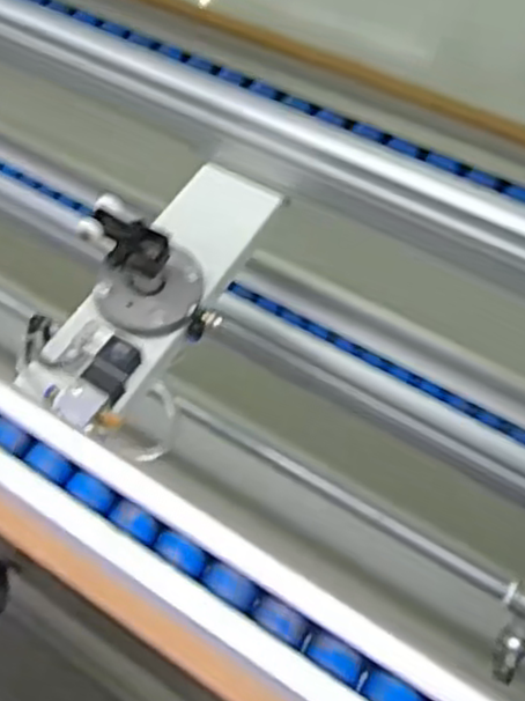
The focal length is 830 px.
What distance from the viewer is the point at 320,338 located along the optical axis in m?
1.064

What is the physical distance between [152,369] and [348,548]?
0.451 m

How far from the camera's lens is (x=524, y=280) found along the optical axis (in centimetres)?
77.5

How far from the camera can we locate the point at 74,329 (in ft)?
2.452

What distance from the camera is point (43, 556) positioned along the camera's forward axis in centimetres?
57.4

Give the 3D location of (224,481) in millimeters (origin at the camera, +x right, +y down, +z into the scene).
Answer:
(-51, 165, 1104)

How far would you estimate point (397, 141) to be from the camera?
2.555ft

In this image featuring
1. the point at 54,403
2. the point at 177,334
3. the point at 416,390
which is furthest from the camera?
the point at 416,390

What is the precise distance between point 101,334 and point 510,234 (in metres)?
0.375

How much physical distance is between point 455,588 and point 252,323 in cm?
39.0

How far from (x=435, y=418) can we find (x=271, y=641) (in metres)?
0.549

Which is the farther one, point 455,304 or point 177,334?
point 455,304

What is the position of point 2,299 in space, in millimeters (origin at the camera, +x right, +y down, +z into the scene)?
(-404, -80, 1260)

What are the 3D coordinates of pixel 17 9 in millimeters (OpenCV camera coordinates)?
(-288, -401, 913)

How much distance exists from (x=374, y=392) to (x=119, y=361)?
433mm

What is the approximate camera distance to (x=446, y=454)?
1063 mm

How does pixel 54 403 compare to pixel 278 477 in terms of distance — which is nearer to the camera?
pixel 54 403

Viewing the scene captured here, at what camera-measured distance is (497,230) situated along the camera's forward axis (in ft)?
2.489

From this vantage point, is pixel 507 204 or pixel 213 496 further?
pixel 213 496

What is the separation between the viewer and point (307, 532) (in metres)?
1.104

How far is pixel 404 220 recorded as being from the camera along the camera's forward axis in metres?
0.806

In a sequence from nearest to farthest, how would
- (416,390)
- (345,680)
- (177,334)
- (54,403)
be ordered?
(345,680) → (54,403) → (177,334) → (416,390)

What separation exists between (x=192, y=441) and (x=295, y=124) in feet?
1.496
